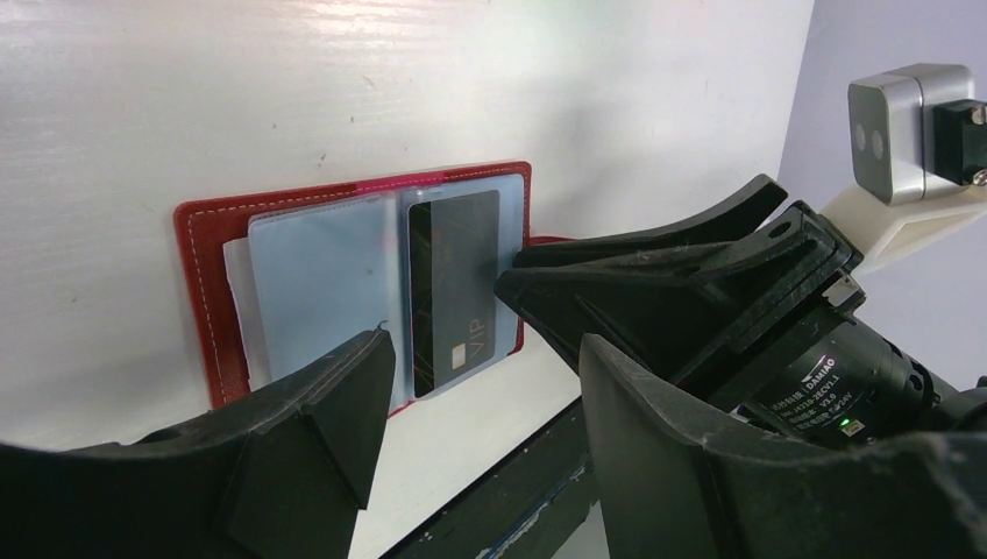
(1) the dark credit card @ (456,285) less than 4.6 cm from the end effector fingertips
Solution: No
